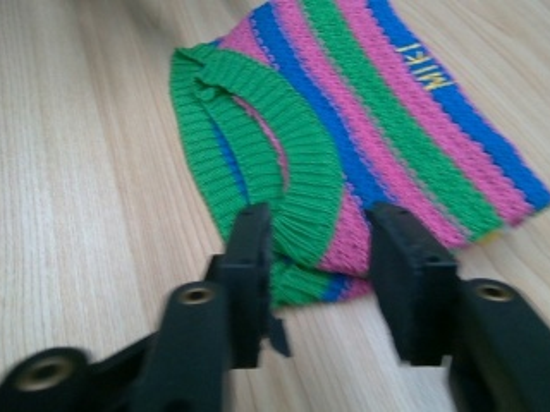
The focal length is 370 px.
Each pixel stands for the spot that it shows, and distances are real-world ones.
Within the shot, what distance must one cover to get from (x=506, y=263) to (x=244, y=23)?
18.1cm

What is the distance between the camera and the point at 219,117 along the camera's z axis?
0.186 metres

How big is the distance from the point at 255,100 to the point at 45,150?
0.100 meters

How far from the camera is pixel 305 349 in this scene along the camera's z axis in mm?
141

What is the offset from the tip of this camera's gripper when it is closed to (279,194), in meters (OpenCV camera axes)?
(-0.011, -0.013, 0.050)

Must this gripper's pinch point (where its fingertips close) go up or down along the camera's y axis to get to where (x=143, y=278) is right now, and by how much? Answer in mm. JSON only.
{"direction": "down", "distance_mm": 20}

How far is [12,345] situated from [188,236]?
72mm

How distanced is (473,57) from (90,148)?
0.237 m

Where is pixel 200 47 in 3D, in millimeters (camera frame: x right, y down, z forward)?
(-41, -88, 207)

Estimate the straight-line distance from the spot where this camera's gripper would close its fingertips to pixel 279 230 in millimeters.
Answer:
35

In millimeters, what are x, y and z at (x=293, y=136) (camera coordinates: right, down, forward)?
(8, -32, 170)

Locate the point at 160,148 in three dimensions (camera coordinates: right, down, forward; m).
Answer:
(-0.054, -0.028, 0.180)

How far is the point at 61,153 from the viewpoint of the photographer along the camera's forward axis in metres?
0.176

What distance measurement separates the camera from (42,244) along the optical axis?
0.504 feet

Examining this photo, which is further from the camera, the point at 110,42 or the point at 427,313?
the point at 110,42

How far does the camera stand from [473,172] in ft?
0.496

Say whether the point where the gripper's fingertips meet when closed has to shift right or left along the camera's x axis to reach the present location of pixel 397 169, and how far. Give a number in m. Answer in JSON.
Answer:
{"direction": "right", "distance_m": 0.039}

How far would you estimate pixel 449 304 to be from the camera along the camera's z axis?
0.236ft

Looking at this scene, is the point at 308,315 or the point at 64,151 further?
the point at 64,151

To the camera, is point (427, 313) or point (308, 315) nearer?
point (427, 313)

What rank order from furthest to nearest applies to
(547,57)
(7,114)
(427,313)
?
(547,57)
(7,114)
(427,313)

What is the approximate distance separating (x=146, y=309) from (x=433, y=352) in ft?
0.347

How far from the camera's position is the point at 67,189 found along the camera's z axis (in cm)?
16.7

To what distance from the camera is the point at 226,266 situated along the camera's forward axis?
0.073 m

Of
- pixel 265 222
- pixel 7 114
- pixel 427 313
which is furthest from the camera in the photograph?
pixel 7 114

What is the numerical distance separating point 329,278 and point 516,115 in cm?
16.3

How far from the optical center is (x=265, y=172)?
0.169 m
